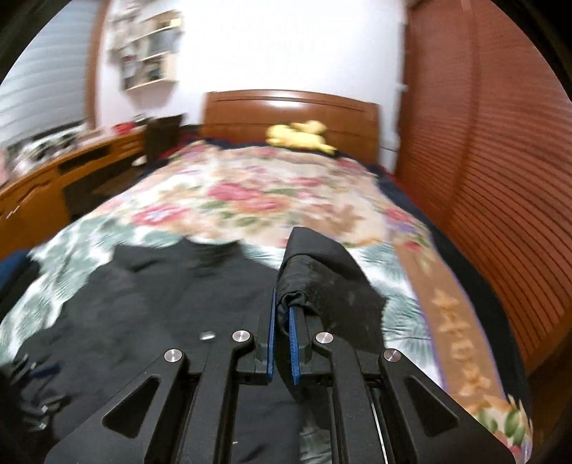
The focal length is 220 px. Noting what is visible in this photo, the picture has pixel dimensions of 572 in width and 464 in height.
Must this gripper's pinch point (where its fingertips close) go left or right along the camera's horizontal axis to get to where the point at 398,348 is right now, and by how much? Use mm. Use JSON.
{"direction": "right", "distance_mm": 201}

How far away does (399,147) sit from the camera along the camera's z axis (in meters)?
1.318

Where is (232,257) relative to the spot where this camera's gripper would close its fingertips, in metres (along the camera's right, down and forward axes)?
(-0.110, 0.011, 0.362)

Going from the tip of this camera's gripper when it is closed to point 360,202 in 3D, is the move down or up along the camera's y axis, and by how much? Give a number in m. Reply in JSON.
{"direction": "up", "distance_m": 0.165}

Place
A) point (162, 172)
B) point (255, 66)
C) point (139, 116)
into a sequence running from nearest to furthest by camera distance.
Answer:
point (162, 172)
point (255, 66)
point (139, 116)

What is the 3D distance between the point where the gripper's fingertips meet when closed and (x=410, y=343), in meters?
0.325

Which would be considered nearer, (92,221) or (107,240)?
(107,240)

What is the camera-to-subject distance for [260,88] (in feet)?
5.129

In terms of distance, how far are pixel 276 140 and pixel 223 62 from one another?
988mm

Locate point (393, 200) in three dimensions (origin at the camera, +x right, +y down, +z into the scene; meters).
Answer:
(0.503, -0.163, 0.883)

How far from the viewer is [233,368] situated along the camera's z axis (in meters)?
0.062

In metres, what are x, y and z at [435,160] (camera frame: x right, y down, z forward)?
(0.765, -0.378, 0.839)

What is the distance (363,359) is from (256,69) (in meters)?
2.056

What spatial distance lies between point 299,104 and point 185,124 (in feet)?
3.596

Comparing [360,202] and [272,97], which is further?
[272,97]

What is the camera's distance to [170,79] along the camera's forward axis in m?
1.438

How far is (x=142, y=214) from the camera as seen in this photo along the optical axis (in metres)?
0.703

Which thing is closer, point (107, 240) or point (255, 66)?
point (107, 240)

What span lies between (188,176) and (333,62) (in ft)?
4.901

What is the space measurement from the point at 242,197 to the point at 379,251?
1.919ft

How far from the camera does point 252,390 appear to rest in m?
0.249

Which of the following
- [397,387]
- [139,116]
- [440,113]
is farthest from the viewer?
[139,116]

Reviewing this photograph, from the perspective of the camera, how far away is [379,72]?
52.47 inches

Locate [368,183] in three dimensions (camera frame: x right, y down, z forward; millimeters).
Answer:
(485, -293, 1117)

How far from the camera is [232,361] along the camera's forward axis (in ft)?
0.209

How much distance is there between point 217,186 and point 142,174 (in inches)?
22.91

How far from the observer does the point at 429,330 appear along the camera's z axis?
1.022 feet
